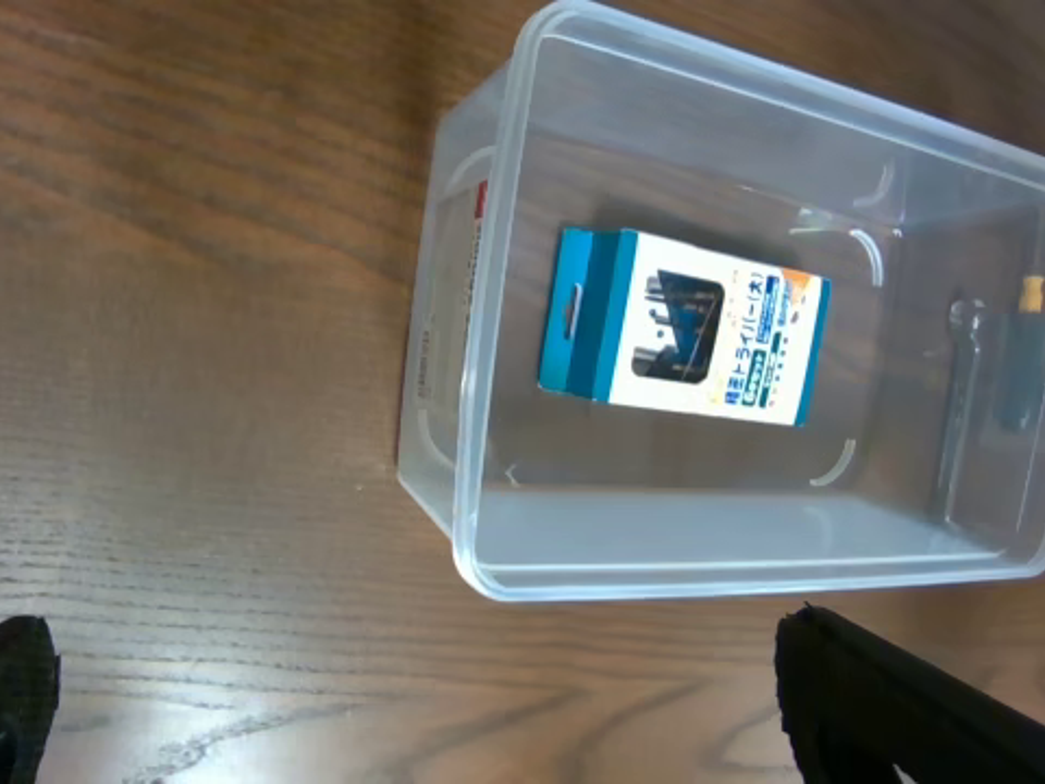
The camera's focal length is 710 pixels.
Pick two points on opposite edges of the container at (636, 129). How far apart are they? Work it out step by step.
Physical span ≈ 18.8 cm
Opposite edges: (712, 594), (797, 71)
Apparent span = √((797 − 712)² + (594 − 71)²) = 530 px
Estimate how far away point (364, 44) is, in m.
0.283
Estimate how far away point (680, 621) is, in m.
0.381
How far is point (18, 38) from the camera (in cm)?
23.9
